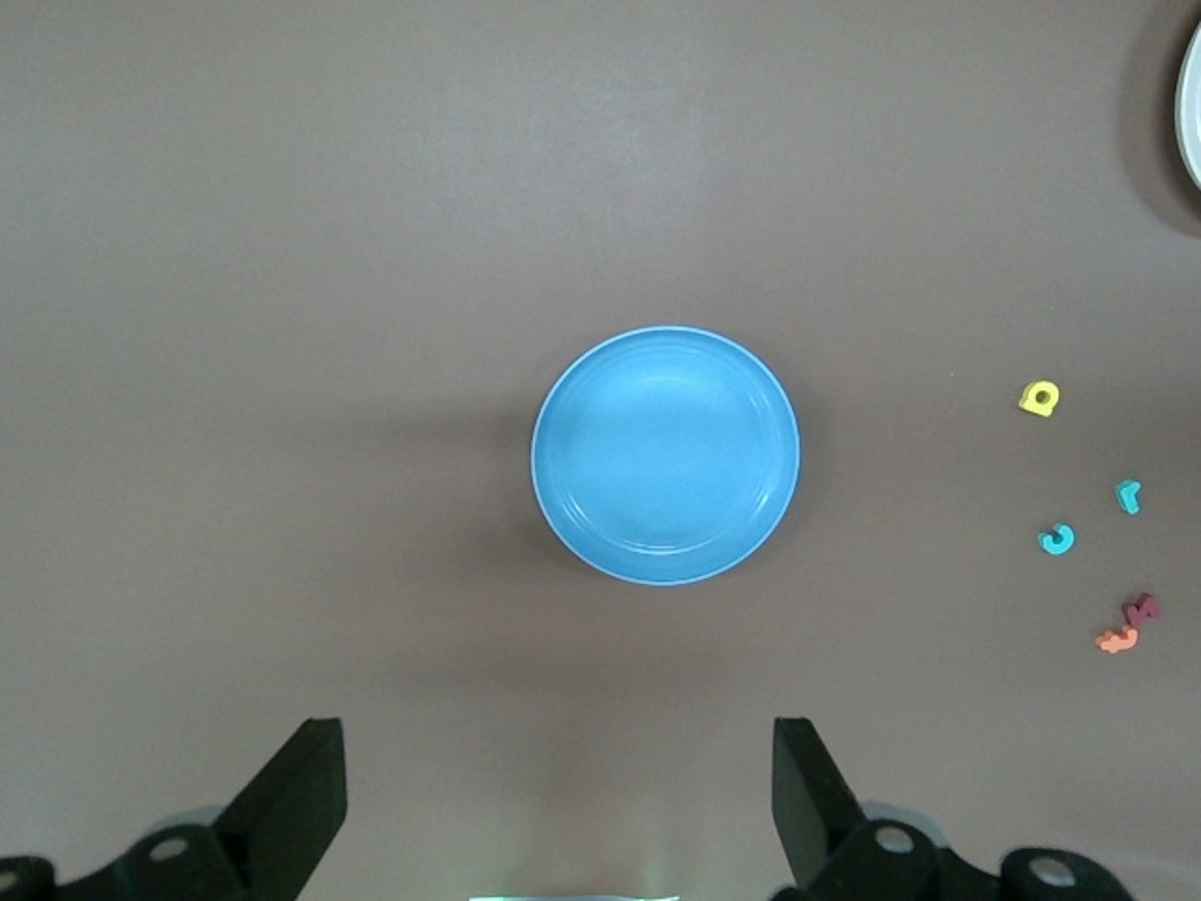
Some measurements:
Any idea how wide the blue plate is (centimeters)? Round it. 20 cm
